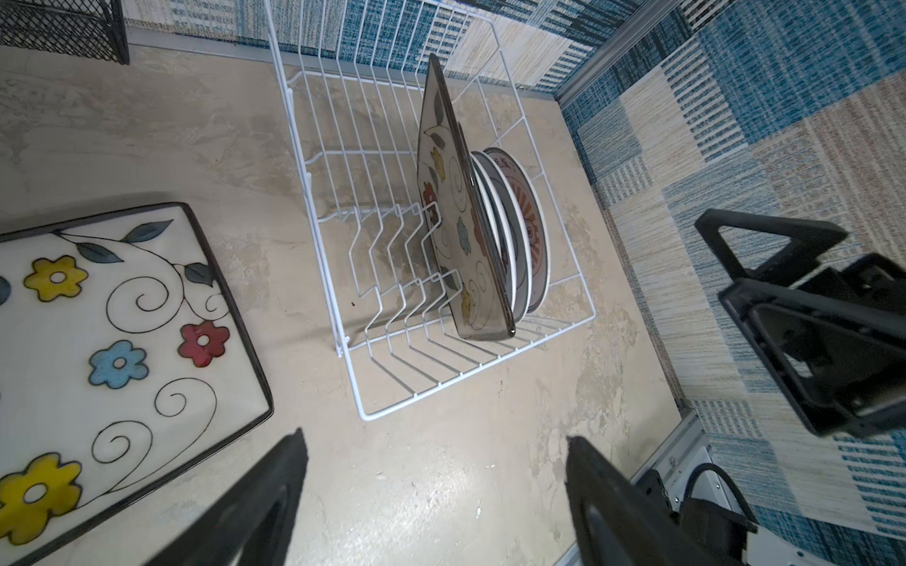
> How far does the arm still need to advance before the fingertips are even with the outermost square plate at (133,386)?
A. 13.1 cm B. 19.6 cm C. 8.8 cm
A. 13.1 cm
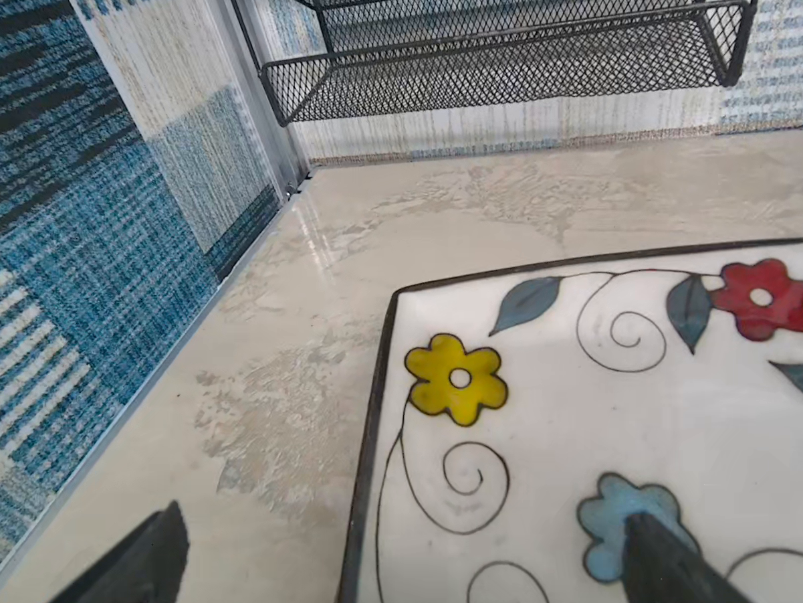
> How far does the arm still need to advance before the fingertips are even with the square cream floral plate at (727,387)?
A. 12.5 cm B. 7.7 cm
B. 7.7 cm
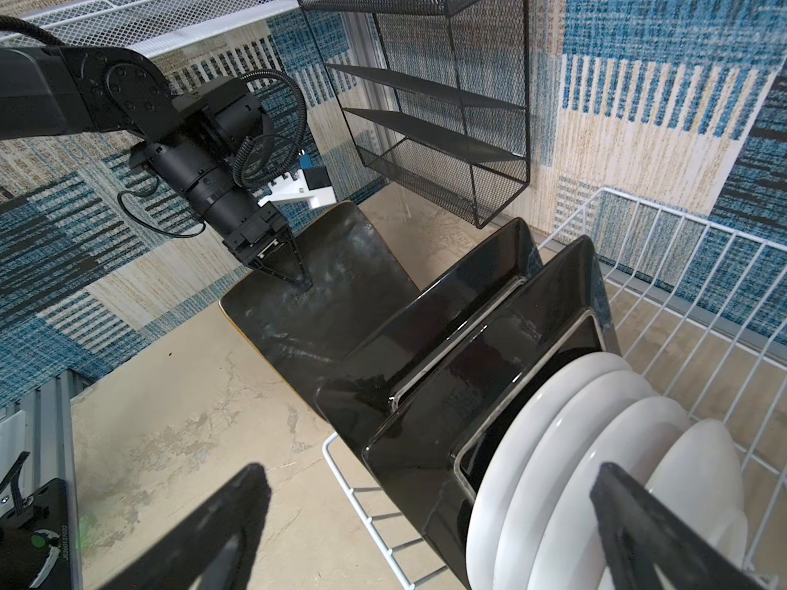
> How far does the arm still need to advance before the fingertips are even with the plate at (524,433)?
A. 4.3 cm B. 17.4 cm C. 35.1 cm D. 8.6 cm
D. 8.6 cm
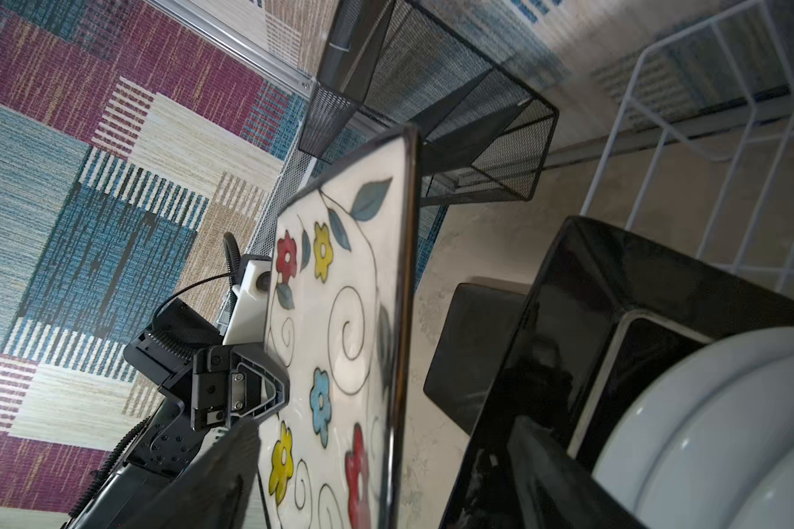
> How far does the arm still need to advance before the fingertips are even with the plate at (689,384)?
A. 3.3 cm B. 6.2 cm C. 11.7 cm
A. 3.3 cm
